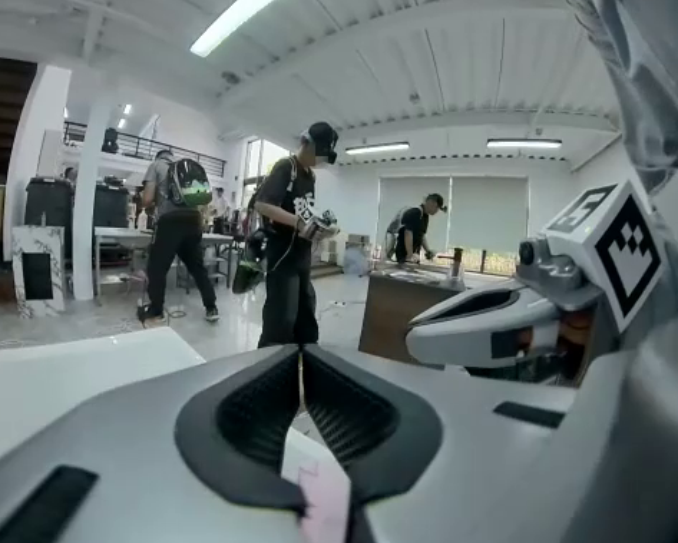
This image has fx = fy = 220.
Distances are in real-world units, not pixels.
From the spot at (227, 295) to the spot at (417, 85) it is 362 cm.
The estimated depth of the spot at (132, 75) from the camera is 113 cm.
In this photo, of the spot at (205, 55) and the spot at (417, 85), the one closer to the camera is the spot at (205, 55).
